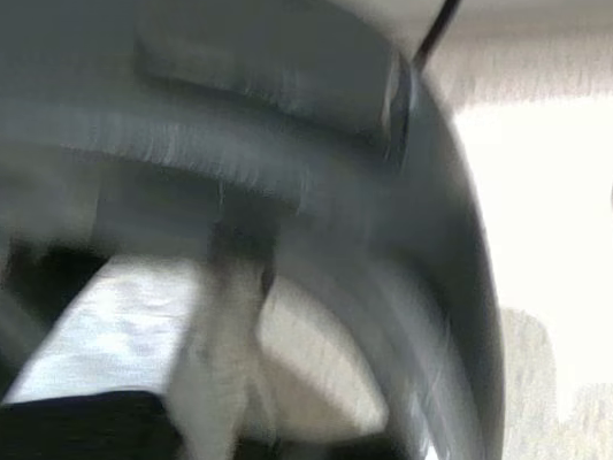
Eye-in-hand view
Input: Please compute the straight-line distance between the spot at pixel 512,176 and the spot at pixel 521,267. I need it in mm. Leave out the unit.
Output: 51
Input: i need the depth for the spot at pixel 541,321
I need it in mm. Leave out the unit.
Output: 301
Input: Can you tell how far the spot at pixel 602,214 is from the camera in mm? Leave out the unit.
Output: 325
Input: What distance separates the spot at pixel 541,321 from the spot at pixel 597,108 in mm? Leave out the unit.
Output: 126
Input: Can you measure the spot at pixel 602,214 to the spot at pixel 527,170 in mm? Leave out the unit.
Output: 42
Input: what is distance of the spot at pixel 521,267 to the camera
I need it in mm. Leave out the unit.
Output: 318
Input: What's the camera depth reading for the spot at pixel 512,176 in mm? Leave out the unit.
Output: 347
